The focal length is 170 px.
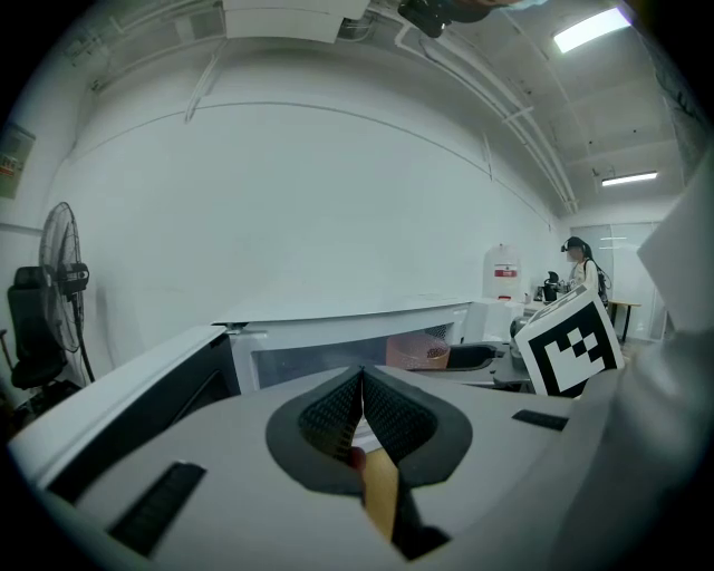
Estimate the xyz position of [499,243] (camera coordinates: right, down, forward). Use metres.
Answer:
(1.392, -0.406, 1.353)

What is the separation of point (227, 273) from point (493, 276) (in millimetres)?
1818

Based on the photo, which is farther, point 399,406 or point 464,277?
point 464,277

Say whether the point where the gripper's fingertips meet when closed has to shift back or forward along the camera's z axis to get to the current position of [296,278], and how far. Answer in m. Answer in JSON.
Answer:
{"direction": "forward", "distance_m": 0.682}

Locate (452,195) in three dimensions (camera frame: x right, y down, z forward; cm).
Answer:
(72.1, -68.3, 110.3)

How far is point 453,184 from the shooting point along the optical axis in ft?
3.636

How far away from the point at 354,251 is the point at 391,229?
0.872 ft

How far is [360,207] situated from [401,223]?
0.264 meters

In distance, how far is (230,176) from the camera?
2.104ft

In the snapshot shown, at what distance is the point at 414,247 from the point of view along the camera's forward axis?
1.001 m

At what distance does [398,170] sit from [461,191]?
23.98 inches

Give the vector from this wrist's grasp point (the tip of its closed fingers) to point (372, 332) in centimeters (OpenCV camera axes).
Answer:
(0.7, -0.2, 6.6)

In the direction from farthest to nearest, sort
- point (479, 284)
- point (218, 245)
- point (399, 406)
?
point (479, 284)
point (218, 245)
point (399, 406)

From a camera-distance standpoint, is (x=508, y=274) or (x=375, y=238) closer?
(x=375, y=238)

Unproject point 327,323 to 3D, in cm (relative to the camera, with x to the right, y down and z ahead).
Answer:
(-2.9, 3.8, 15.7)

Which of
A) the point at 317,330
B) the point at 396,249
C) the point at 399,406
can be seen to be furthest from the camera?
the point at 396,249

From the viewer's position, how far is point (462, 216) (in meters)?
1.146

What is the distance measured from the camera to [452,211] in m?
1.106

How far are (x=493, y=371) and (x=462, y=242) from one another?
1304mm

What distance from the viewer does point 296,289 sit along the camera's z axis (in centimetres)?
79.5

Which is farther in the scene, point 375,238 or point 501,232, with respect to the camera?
point 501,232

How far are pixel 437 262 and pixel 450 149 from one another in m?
1.028

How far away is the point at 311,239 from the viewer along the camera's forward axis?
804mm

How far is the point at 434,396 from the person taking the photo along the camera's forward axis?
0.223 feet

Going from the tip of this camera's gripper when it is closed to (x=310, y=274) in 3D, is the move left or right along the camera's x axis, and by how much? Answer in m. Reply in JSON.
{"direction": "left", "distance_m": 0.242}

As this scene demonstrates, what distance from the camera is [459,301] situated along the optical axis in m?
0.235

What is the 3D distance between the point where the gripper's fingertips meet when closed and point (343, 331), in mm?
58
